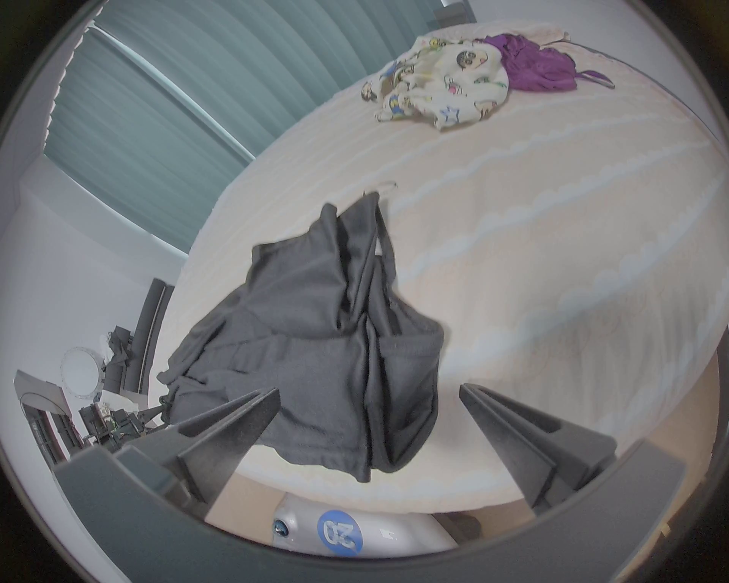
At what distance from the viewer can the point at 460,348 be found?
11.1 cm

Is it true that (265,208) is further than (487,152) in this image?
Yes

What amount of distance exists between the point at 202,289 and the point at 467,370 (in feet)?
2.002

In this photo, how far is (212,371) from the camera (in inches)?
8.42

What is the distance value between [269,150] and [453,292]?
123.0cm

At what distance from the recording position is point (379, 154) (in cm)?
24.5

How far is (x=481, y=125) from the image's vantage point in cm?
17.4

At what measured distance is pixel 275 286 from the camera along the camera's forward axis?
20.0cm

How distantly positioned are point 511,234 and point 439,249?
0.055m

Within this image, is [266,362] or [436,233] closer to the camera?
[436,233]

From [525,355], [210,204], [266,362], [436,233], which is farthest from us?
[210,204]

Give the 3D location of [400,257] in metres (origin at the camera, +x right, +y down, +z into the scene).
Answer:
(0.030, -0.028, 0.161)

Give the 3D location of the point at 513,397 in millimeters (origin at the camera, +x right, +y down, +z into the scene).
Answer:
(83, 59, 85)

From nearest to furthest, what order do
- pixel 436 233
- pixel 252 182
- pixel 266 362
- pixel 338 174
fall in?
1. pixel 436 233
2. pixel 266 362
3. pixel 338 174
4. pixel 252 182

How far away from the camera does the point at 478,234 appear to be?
13.2 centimetres

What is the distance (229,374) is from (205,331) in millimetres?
146

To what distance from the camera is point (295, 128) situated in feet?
2.646

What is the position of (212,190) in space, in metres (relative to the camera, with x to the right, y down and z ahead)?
(-1.418, -0.946, 1.434)

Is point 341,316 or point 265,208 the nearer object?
point 341,316

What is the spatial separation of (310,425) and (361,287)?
0.107 meters

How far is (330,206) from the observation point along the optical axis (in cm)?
20.3

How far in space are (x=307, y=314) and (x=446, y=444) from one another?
5.37 inches

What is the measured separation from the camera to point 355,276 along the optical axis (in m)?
0.155
